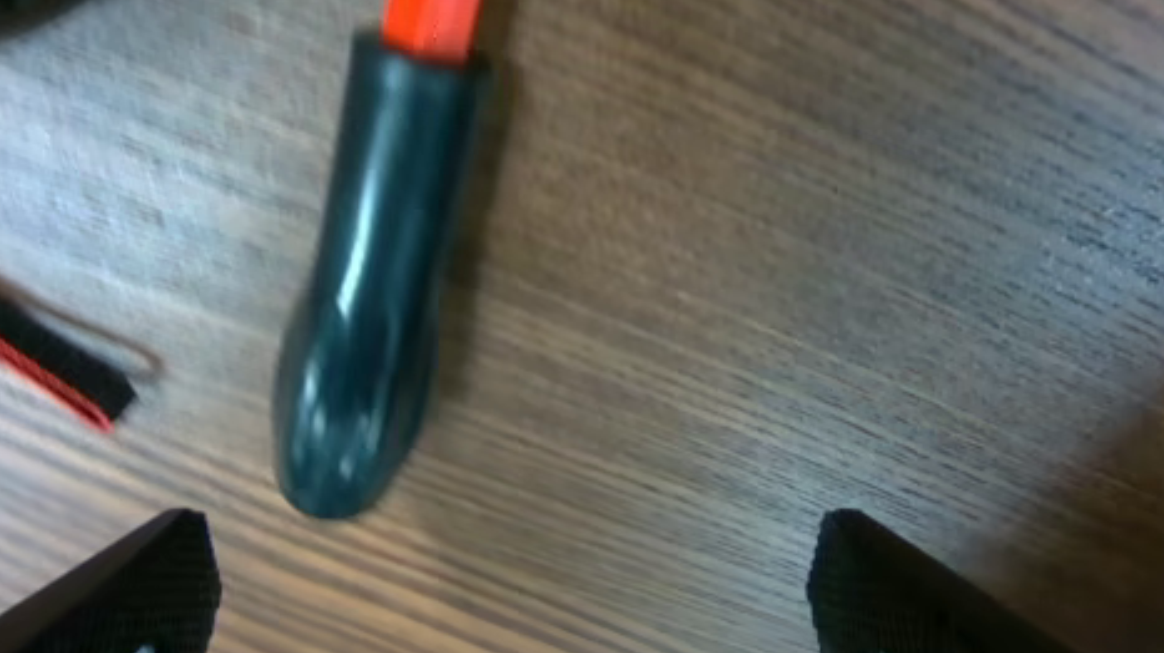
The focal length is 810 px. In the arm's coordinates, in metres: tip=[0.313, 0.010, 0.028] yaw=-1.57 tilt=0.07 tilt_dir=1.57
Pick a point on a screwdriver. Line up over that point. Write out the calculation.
Screwdriver: pixel (355, 370)
Where the gripper would land: (533, 358)
Offset right in the picture ≈ -0.024 m
Offset up in the picture ≈ 0.009 m
Picture right, in the arm's axes = (cos(yaw), sin(yaw)) = (cos(-1.57), sin(-1.57)) = (0.001, -1.000)
Picture up, in the arm's axes = (-sin(yaw), cos(yaw)) = (1.000, 0.001)
Move = offset right × picture right + offset up × picture up = -0.024 × (0.001, -1.000) + 0.009 × (1.000, 0.001) = (0.009, 0.024) m
Goal = tip + move = (0.313, 0.010) + (0.009, 0.024) = (0.322, 0.034) m
Length of the move = √(0.009² + 0.024²) = 0.026 m
Lined up before the move (within 0.02 m)? 0.026 ≥ 0.02, so no
